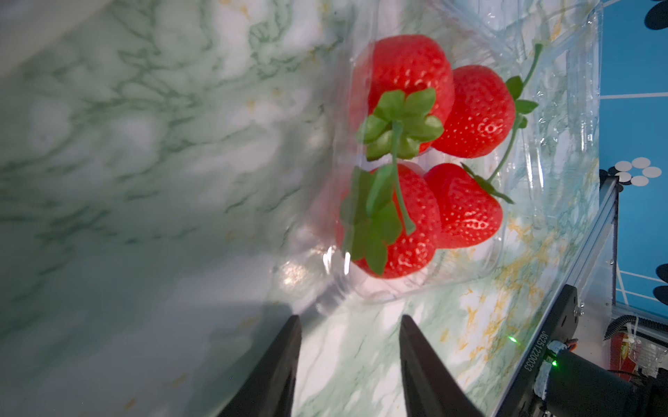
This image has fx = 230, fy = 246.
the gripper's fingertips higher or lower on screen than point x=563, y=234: Lower.
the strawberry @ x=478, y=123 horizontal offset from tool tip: 5 centimetres right.
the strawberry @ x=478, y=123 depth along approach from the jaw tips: 3 centimetres.
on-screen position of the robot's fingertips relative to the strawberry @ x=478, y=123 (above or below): Below.
